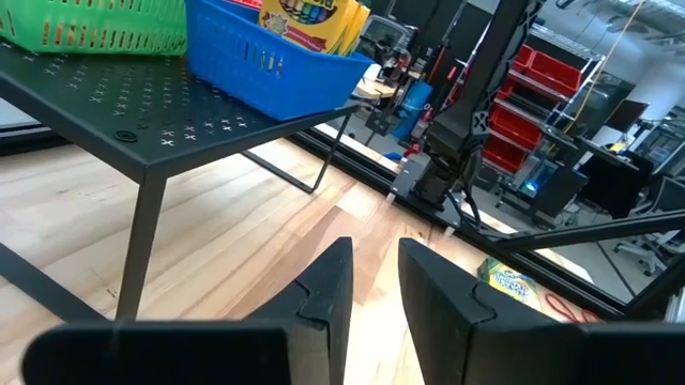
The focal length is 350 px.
1. The blue basket seen at column 295, row 81 sits on which side of the fingers, left or right?
Left
2. Exercise: find the lateral displacement from the fingertips to the yellow crayon box seen at column 498, row 274.
Right by 19.3 cm
3. wrist cam: the blue basket seen at column 295, row 81 above or below the jaws' center line, how far
Up by 4.8 cm
4. how far in front of the tool tip is the yellow crayon box seen at column 498, row 274, along the approach
Around 30.1 cm
5. In the approach direction, what's the distance between the fingertips and the blue basket seen at column 295, row 81?
Around 15.4 cm
